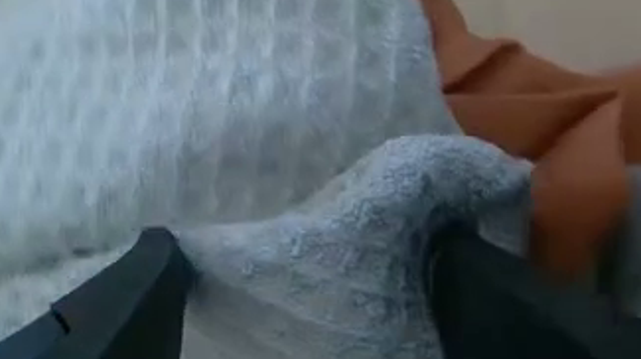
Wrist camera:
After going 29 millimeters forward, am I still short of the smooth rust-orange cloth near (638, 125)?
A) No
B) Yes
B
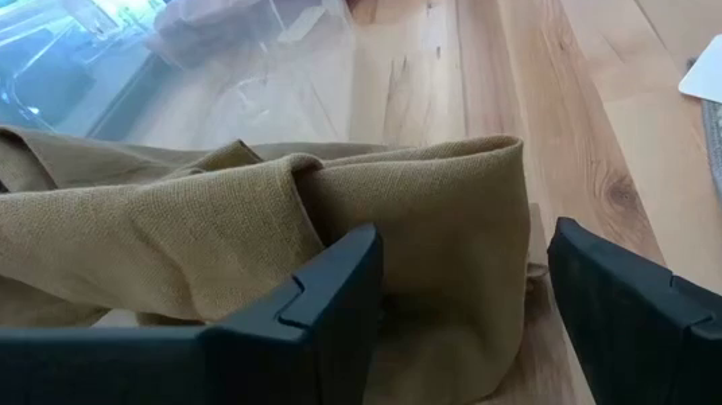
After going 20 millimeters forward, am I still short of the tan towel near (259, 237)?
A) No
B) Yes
A
